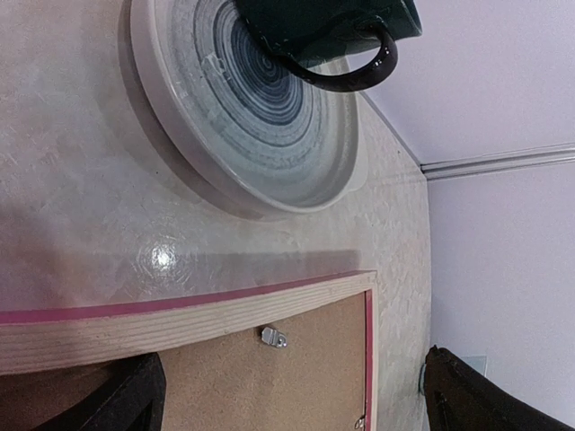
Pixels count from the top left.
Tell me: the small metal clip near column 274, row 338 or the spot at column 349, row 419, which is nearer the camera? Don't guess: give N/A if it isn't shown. The small metal clip near column 274, row 338 sits closer.
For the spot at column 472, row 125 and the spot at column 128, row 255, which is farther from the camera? That would be the spot at column 472, row 125.
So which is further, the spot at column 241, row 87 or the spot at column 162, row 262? Probably the spot at column 241, row 87.
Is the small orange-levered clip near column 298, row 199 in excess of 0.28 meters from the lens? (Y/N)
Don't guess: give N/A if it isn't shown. N/A
